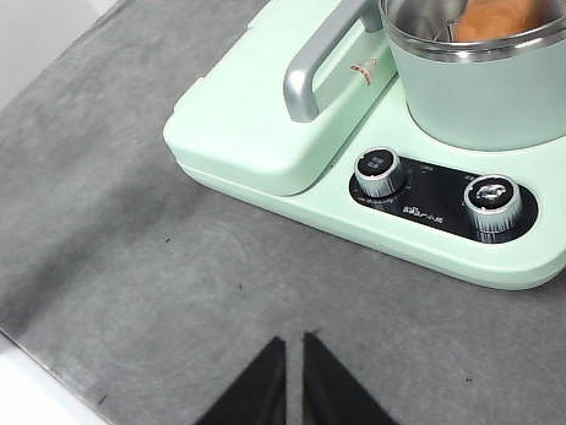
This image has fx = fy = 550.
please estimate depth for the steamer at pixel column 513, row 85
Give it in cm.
34
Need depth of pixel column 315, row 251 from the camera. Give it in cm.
46
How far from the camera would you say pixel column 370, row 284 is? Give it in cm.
42
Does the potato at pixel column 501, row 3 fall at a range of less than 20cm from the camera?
No
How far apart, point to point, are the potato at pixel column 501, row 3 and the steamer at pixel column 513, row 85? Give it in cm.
6
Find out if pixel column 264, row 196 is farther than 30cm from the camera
Yes
